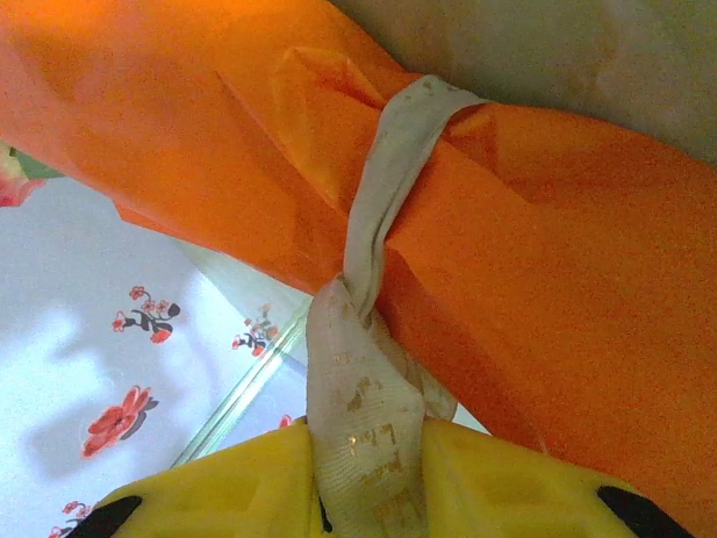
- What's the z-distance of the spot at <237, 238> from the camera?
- 113 millimetres.
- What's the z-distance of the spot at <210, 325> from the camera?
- 729 millimetres.
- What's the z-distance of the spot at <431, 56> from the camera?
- 105 millimetres.
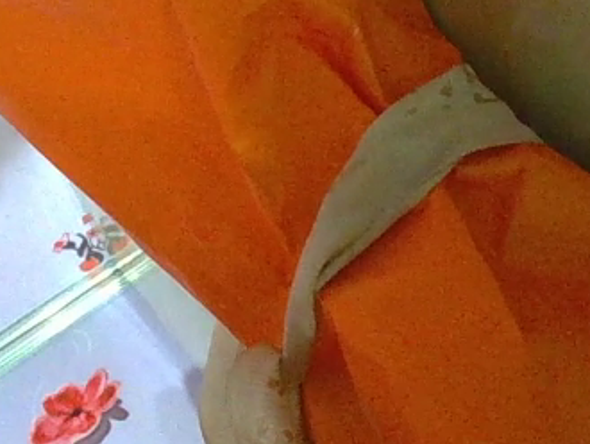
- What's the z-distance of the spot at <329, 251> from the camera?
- 89 millimetres.
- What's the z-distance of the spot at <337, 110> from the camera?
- 90 millimetres.
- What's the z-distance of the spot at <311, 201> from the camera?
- 91 millimetres.
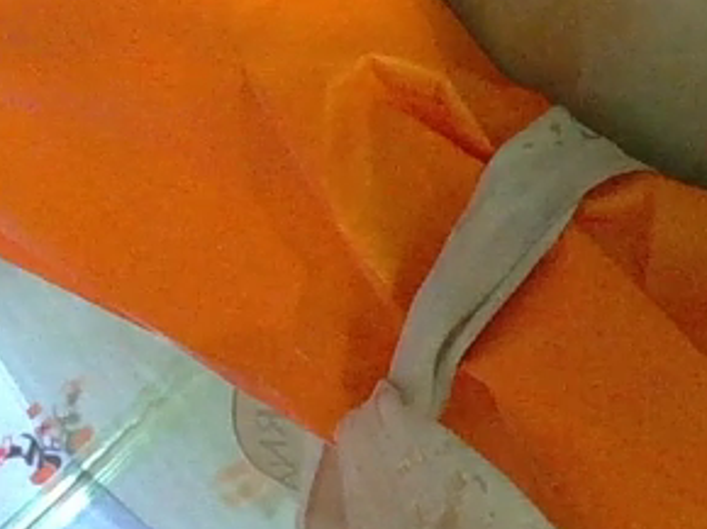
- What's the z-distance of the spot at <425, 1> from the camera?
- 125 millimetres.
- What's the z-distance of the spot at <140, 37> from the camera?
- 119 millimetres.
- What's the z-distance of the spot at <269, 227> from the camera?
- 125 millimetres.
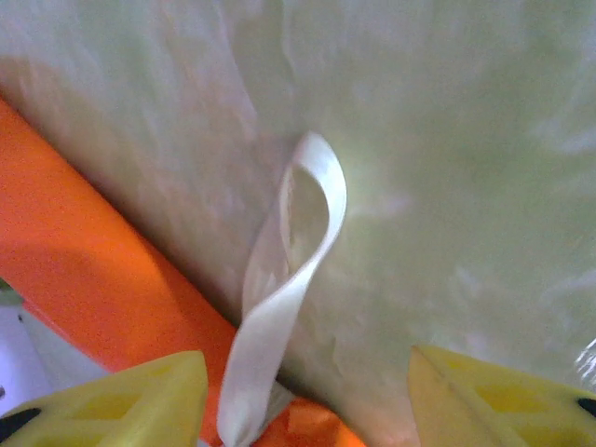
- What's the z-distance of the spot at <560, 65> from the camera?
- 97 millimetres.
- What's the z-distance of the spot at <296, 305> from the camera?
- 177 millimetres.
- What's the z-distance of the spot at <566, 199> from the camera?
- 109 millimetres.
